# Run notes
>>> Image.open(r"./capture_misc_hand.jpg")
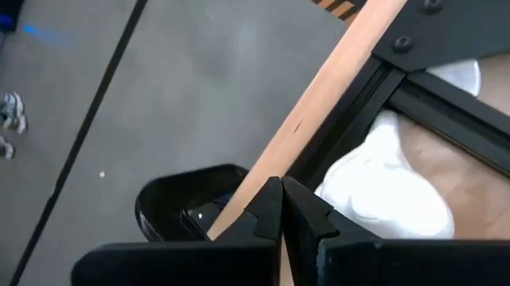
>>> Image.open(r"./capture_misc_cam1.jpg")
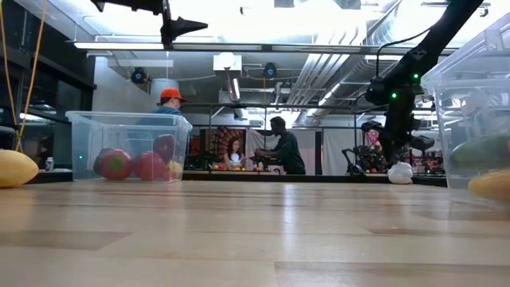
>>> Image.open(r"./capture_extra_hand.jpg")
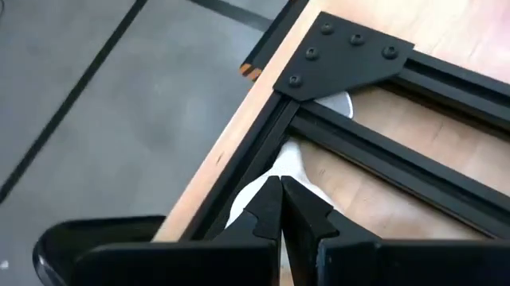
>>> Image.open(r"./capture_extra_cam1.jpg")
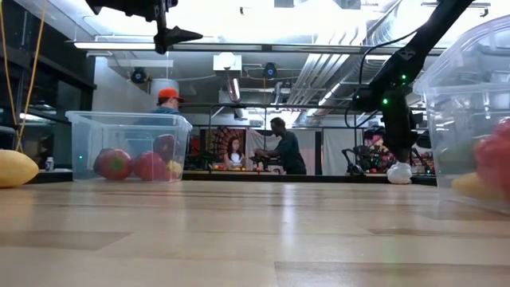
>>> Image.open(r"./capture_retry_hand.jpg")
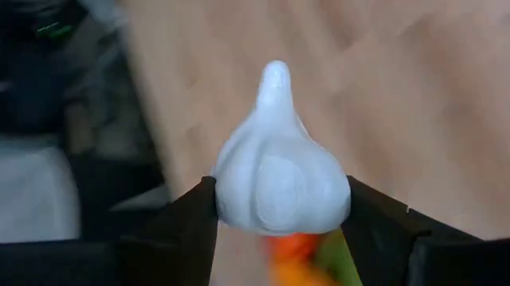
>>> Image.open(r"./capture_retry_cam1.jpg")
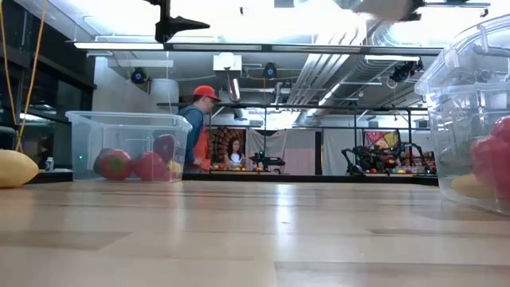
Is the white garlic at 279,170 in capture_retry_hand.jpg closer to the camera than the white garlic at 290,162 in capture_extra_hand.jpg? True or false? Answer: true
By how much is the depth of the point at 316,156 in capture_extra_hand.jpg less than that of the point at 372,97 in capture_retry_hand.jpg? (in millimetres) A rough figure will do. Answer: 174 millimetres
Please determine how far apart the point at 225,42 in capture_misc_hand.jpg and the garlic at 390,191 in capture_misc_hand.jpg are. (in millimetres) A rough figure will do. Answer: 1191 millimetres
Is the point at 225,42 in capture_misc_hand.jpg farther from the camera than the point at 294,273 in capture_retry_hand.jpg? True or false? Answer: true
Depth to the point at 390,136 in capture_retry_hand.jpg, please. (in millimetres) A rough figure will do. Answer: 330 millimetres
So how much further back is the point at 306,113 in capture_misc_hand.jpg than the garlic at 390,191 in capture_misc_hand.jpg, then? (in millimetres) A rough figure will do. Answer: 55 millimetres
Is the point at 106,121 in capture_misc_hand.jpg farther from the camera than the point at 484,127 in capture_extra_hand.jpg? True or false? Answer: true
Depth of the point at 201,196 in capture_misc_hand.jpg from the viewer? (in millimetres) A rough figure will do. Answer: 201 millimetres
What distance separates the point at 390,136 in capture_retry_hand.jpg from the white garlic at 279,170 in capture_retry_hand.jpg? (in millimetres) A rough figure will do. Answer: 289 millimetres
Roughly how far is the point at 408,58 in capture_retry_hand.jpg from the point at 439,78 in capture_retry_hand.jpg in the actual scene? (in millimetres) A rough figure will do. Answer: 44 millimetres
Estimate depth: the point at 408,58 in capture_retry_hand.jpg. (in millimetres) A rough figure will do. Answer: 324 millimetres
